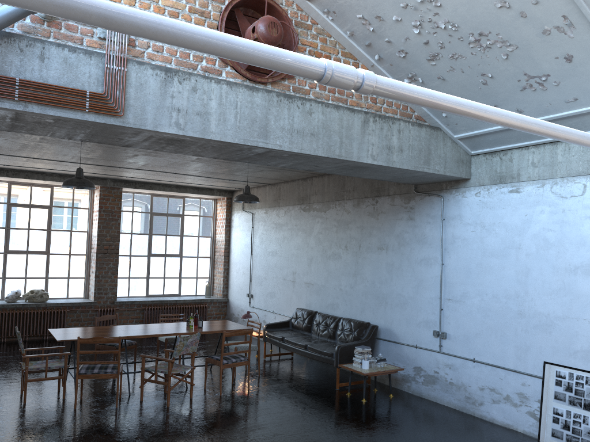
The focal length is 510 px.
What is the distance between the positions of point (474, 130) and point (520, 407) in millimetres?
3740

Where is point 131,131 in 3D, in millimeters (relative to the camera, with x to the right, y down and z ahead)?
(-1650, -902, 5144)

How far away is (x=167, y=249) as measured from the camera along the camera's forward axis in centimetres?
1442

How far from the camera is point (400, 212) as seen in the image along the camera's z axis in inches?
347

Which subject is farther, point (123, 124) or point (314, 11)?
point (314, 11)

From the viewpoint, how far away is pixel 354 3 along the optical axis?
5766 mm

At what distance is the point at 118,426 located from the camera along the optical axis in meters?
6.39

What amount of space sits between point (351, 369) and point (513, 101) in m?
4.52

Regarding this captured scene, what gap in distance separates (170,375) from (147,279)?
724 centimetres

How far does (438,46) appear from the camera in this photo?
585 centimetres

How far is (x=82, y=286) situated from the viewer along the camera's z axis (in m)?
13.2

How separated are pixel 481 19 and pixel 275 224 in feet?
25.9

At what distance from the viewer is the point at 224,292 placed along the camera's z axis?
47.5 ft

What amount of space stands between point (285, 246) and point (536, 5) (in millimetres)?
8025

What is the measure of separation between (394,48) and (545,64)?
5.54 ft

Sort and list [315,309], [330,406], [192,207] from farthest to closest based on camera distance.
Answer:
[192,207], [315,309], [330,406]

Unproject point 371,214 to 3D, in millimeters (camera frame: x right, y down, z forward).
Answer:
(1420, -112, 9432)

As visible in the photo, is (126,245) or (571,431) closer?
(571,431)

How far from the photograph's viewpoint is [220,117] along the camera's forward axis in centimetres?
545

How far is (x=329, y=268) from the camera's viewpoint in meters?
10.5

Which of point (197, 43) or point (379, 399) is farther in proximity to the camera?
point (379, 399)

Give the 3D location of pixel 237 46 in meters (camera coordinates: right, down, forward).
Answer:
(-0.23, -0.69, 2.02)

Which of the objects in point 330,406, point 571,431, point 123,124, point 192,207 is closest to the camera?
point 123,124
